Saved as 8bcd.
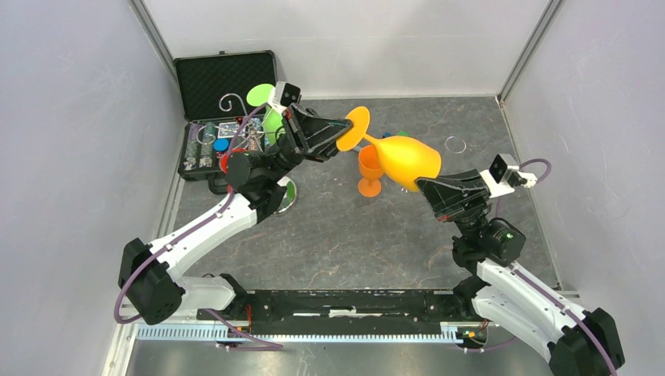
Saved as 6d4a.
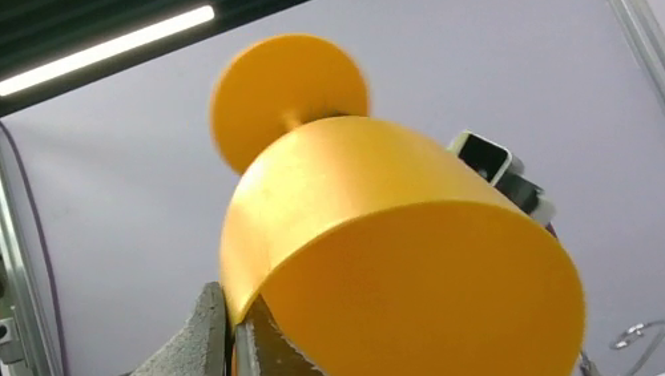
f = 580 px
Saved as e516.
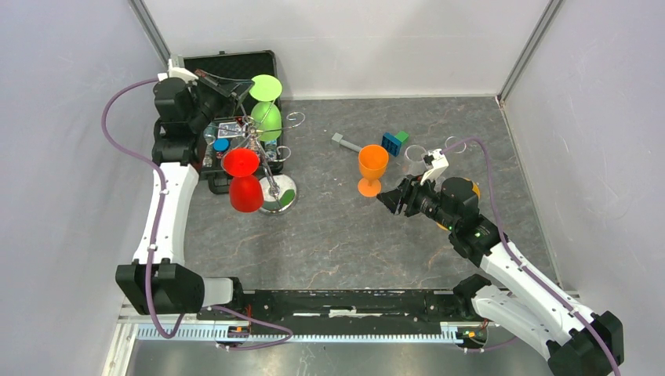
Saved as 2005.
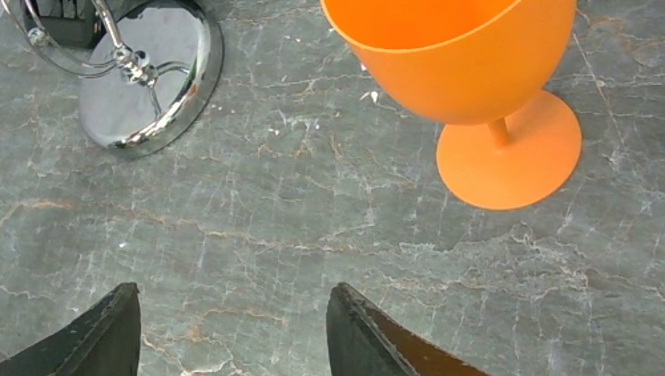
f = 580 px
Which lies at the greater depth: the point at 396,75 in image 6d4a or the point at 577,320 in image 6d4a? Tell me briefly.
The point at 396,75 in image 6d4a is further.
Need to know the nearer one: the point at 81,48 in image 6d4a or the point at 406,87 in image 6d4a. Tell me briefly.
the point at 406,87 in image 6d4a
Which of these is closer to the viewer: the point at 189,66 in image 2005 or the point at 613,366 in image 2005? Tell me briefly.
The point at 613,366 in image 2005 sits closer.
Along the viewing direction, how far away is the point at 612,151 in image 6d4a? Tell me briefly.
I'd say 93.4 centimeters.
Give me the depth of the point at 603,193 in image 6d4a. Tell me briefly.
Roughly 91.9 centimeters.
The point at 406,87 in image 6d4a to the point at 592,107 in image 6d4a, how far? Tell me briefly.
Straight line: 27.7 centimeters.
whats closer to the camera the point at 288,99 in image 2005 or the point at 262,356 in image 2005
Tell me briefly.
Pretty sure it's the point at 262,356 in image 2005.
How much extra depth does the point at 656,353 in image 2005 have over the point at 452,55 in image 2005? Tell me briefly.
Roughly 8.6 centimeters farther from the camera.
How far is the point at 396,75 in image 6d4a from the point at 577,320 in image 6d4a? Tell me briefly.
The distance is about 83.1 centimeters.
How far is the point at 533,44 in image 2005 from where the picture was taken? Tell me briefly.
It's roughly 20.4 centimeters from the lens.
